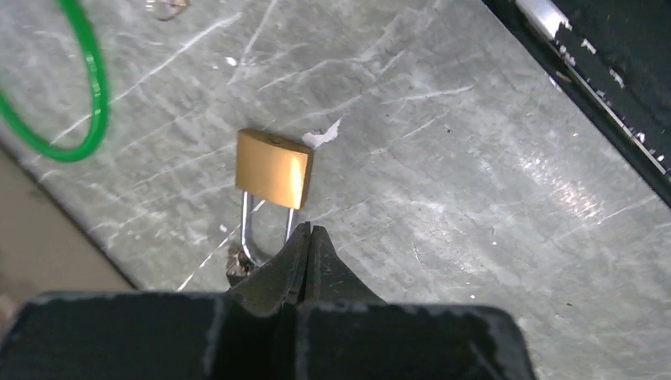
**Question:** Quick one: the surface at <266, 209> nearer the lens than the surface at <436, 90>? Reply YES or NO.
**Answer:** NO

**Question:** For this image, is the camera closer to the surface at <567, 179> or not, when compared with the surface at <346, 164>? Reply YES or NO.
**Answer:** YES

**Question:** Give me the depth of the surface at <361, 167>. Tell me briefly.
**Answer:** Around 24.6 cm.

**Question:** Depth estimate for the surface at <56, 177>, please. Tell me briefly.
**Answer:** It's 39.3 cm away.

